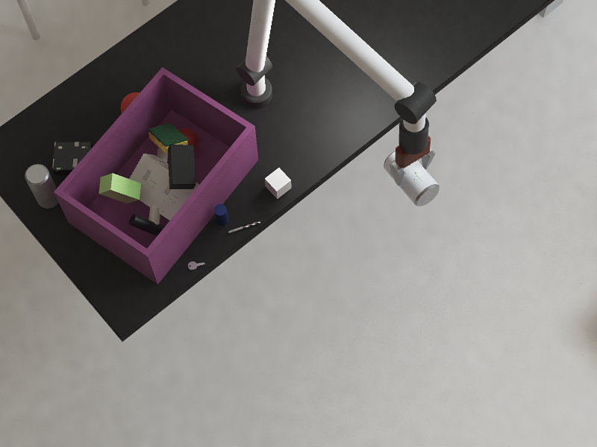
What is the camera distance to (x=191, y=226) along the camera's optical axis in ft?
8.660

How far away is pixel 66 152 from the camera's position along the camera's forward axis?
9.076ft

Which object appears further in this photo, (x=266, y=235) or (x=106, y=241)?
(x=266, y=235)

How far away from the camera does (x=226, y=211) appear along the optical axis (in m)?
2.673

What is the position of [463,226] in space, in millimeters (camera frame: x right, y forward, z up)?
(508, 3663, -8)

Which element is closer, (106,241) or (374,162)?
(106,241)

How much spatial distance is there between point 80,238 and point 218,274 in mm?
942

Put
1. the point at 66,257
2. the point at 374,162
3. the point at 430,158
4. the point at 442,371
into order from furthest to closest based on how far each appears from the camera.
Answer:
the point at 374,162, the point at 442,371, the point at 66,257, the point at 430,158

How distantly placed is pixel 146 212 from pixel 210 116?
0.264 meters

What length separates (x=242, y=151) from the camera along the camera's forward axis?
104.36 inches

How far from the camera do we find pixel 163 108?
9.148ft

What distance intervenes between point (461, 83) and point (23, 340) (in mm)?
1599

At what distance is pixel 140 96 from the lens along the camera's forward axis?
2661 mm

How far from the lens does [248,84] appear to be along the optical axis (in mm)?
2775

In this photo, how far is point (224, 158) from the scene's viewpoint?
2598mm

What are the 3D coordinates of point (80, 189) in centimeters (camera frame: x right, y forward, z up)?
(-48.5, 264.8, 7.5)

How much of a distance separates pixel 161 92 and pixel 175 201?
0.265 meters

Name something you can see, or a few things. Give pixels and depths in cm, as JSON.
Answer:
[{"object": "block", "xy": [119, 188], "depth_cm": 261.6}, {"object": "cylinder", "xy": [221, 214], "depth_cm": 266.6}]
